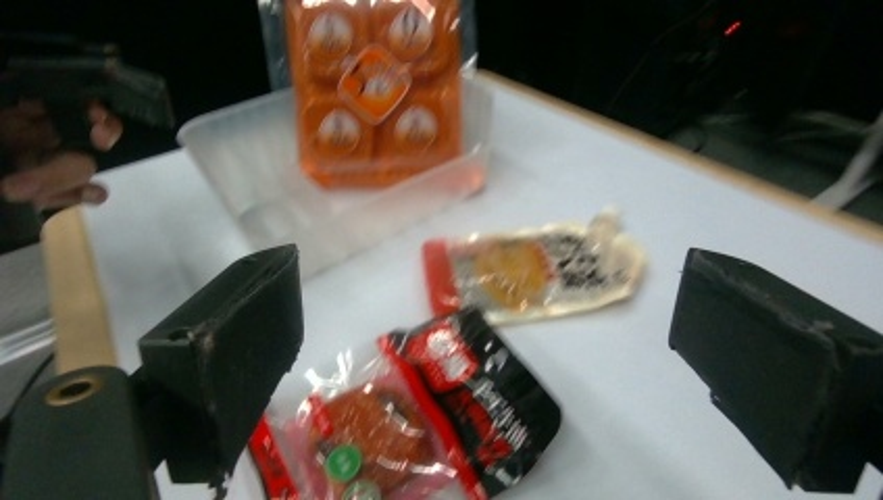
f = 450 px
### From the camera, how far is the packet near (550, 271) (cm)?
Roughly 32.1cm from the viewpoint.

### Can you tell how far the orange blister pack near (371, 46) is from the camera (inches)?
Close to 15.0in.

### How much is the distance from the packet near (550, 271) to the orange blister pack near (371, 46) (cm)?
Estimated: 23.9cm.

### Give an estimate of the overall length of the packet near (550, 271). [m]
Best guess, 0.161m.

